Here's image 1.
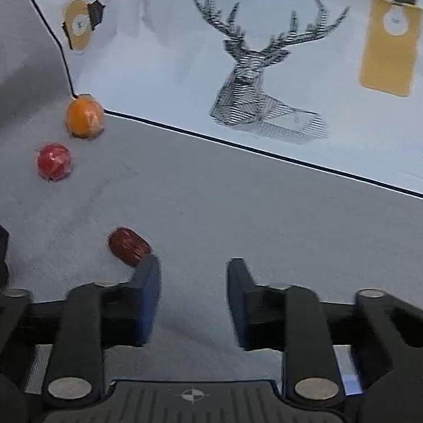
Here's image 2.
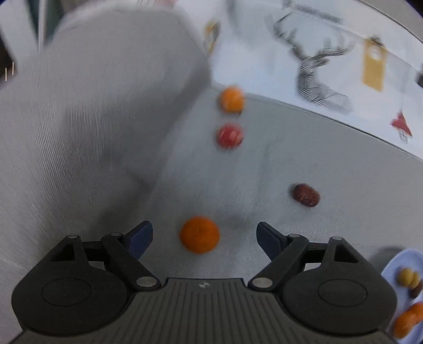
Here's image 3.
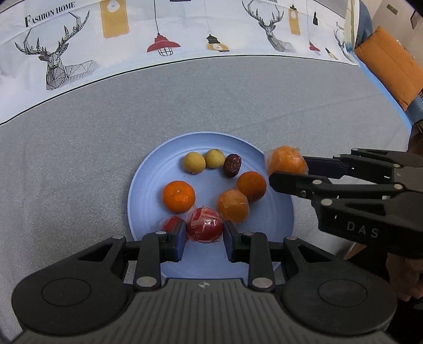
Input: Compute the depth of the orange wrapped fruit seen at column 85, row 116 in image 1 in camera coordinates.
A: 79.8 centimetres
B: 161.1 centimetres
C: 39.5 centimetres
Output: C
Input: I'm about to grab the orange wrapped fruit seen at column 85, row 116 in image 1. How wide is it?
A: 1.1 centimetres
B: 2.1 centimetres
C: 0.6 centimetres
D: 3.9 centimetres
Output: D
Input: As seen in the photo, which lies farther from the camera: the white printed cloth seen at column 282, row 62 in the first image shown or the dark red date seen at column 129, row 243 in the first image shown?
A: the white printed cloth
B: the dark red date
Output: A
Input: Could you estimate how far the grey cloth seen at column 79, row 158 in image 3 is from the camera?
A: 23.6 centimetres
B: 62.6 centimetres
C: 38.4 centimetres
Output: A
